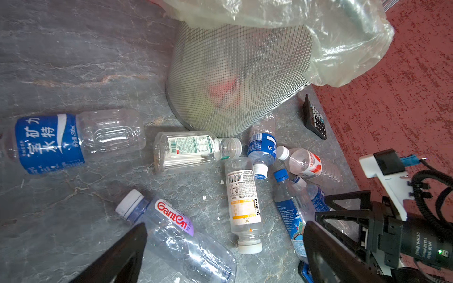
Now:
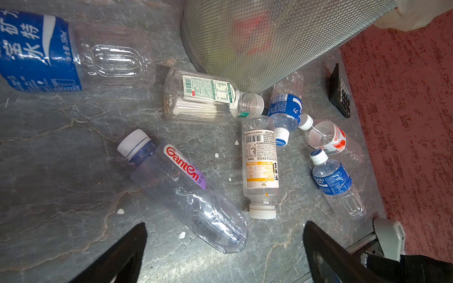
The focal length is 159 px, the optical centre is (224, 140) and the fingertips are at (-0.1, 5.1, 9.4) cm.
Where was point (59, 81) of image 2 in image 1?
[67, 162]
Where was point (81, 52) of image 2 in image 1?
[86, 137]
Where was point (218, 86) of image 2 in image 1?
[199, 141]
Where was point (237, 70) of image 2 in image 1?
[215, 123]
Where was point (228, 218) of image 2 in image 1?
[216, 259]
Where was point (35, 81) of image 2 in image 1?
[49, 166]
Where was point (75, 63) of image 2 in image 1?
[81, 146]
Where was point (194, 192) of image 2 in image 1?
[183, 240]
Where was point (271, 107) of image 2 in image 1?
[250, 145]
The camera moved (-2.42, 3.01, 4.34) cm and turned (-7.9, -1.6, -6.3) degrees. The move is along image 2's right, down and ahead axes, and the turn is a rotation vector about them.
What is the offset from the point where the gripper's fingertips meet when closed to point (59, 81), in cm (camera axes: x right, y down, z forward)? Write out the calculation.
In image 1: (67, 162)
Lens distortion: small, but non-square pixels can throw off triangulation
Depth by eye ≈ 14.9 cm
Right of the camera ≈ -15.6 cm
Down from the camera ≈ -5.2 cm
From the fingertips = (right, down, depth) - fingertips = (-15.6, -5.2, 14.9) - (-0.1, 5.1, 9.4) = (-15.5, -10.3, 5.5) cm
Would closing now pinch that exact spot? no
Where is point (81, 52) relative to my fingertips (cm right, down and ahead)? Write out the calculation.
In image 1: (86, 137)
Lens distortion: small, but non-square pixels can throw off triangulation
Depth by eye ≈ 14.9 cm
Right of the camera ≈ -13.4 cm
Down from the camera ≈ -7.8 cm
From the fingertips = (right, down, depth) - fingertips = (-13.4, -7.8, 14.9) - (-0.1, 5.1, 9.4) = (-13.3, -12.9, 5.5) cm
Would closing now pinch that exact spot? no
